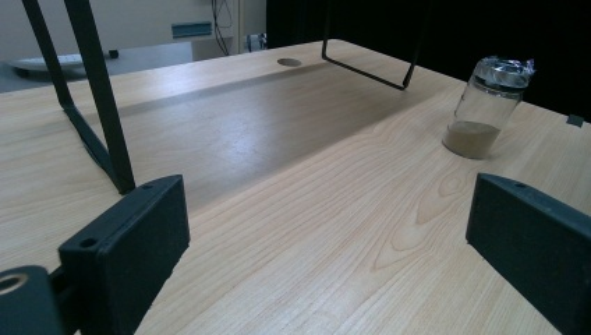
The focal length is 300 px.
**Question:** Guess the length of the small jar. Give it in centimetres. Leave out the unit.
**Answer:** 13.8

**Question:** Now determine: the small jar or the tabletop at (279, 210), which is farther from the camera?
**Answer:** small jar

